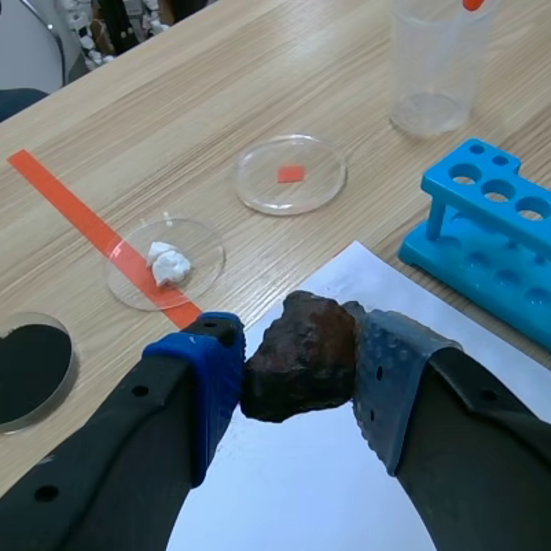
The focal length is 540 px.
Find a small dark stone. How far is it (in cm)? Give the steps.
Position in the image: (301, 370)
Endpoints: (294, 413), (309, 293)
Size in pixels = sqrt((309 - 294)^2 + (413 - 293)^2) = 121 px
True size: about 3.2 cm
Distance = focal length * true size / size in pixels = 540 * 3.2 / 121 = 14.3 cm
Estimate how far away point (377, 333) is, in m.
0.128
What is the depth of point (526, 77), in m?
0.471
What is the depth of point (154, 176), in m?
0.469
